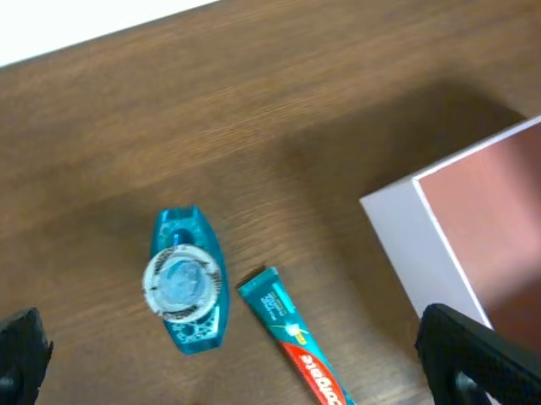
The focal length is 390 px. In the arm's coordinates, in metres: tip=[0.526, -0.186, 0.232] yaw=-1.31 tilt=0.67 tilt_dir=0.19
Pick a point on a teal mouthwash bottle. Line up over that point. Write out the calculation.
Teal mouthwash bottle: pixel (186, 277)
Spot straight below the gripper: (220, 288)
Error right in the picture ≈ -0.016 m
Error up in the picture ≈ 0.010 m
Picture right, in the arm's axes = (cos(yaw), sin(yaw)) = (cos(-1.31), sin(-1.31)) = (0.258, -0.966)
Picture up, in the arm's axes = (-sin(yaw), cos(yaw)) = (0.966, 0.258)
Move = error right · picture right + error up · picture up = -0.016 · (0.258, -0.966) + 0.010 · (0.966, 0.258) = (0.006, 0.018) m
New position = tip + move = (0.526, -0.186) + (0.006, 0.018) = (0.532, -0.168) m
Length of the move = √(0.006² + 0.018²) = 0.019 m
Lined up to begin with (within 0.02 m)? 0.019 < 0.02, so yes
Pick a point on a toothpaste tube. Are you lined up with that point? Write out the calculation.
Toothpaste tube: pixel (264, 294)
Spot straight below the gripper: (220, 288)
Error right in the picture ≈ 0.037 m
Error up in the picture ≈ -0.005 m
Picture right, in the arm's axes = (cos(yaw), sin(yaw)) = (cos(-1.31), sin(-1.31)) = (0.258, -0.966)
Picture up, in the arm's axes = (-sin(yaw), cos(yaw)) = (0.966, 0.258)
Move = error right · picture right + error up · picture up = 0.037 · (0.258, -0.966) + (-0.005) · (0.966, 0.258) = (0.005, -0.037) m
New position = tip + move = (0.526, -0.186) + (0.005, -0.037) = (0.531, -0.223) m
Length of the move = √(0.005² + (-0.037)²) = 0.037 m
Lined up (within 0.02 m)? 0.037 ≥ 0.02, so no
